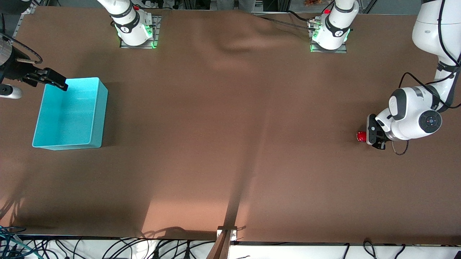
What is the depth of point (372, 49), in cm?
125.1
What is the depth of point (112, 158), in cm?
106.5
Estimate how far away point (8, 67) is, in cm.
54.0
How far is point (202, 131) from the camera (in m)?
1.103
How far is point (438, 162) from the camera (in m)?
1.062
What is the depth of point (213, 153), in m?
1.070
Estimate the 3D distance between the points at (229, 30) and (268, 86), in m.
0.390
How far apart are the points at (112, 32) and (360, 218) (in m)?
1.511
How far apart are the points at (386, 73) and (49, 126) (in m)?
1.658
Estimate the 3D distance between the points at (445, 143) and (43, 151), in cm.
185.5
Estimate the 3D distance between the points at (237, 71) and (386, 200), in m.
0.895
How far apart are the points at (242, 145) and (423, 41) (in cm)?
72.0
